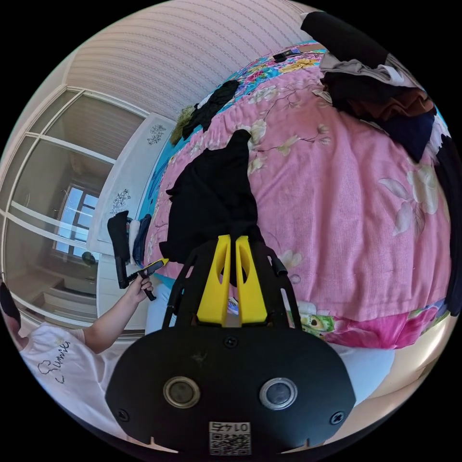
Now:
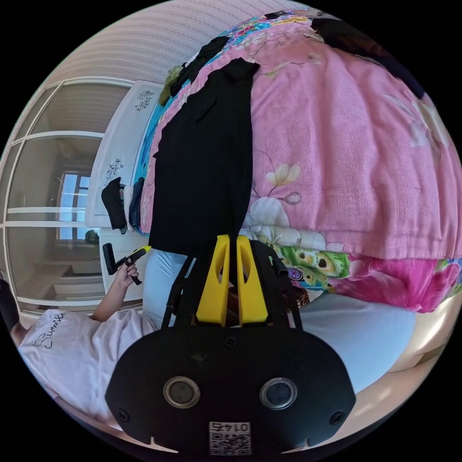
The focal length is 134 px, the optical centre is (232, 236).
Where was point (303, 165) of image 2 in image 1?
[304, 254]
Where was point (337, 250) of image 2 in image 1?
[325, 314]
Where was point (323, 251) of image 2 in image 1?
[314, 314]
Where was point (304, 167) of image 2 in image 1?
[304, 256]
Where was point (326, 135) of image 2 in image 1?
[324, 230]
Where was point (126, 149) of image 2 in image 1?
[135, 182]
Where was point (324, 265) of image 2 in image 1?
[315, 324]
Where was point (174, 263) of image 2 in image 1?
hidden
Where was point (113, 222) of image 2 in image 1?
[116, 252]
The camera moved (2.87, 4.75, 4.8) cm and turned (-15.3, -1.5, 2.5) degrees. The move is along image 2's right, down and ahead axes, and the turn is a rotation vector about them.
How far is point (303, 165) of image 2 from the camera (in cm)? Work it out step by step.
In image 1: (304, 254)
Lens distortion: too large to triangulate
Depth ≈ 11.4 cm
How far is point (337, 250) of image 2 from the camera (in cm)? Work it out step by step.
In image 1: (325, 314)
Lens distortion: too large to triangulate
Depth ≈ 10.9 cm
